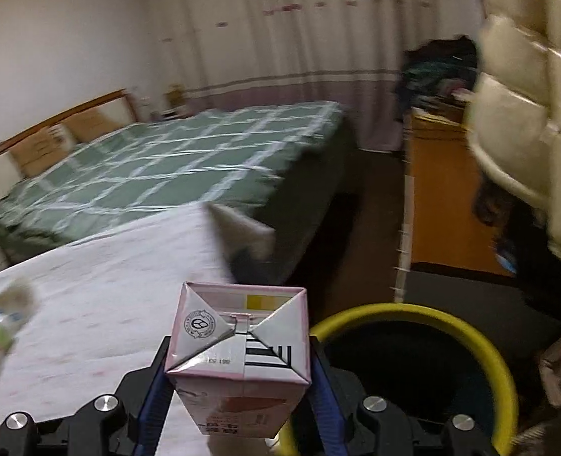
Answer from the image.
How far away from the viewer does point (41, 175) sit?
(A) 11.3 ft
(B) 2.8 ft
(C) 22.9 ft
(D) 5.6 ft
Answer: (D) 5.6 ft
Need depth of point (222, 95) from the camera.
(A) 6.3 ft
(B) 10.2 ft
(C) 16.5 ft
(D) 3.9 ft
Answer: (B) 10.2 ft
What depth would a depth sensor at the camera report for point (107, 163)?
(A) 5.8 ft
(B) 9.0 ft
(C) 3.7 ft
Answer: (A) 5.8 ft
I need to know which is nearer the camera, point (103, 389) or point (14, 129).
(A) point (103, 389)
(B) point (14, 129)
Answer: (A) point (103, 389)
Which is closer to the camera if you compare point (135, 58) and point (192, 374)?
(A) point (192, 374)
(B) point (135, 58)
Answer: (A) point (192, 374)
